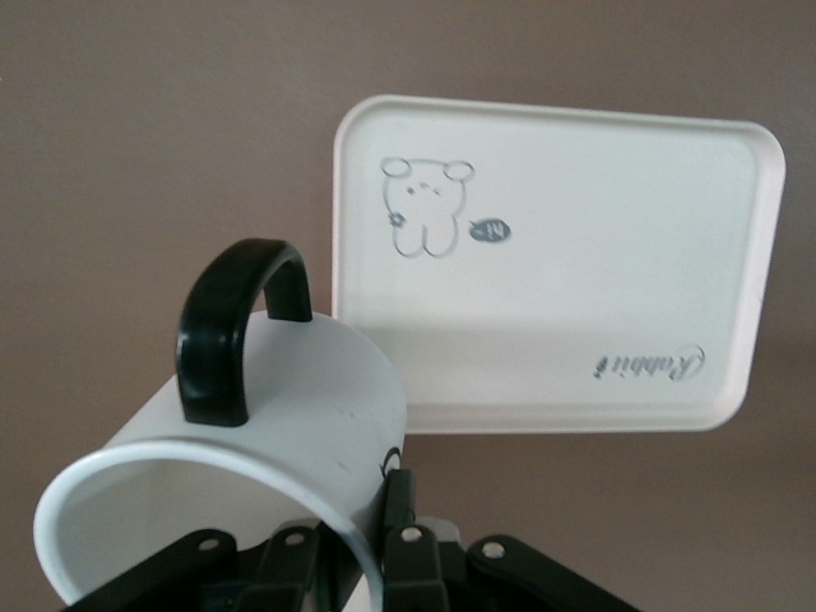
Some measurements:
Looking at the picture, what's the actual width of the tray near (553, 268)?

31.0 centimeters

Can you estimate how far the cup near (276, 426) is from the tray near (553, 268)?

25.9 centimeters

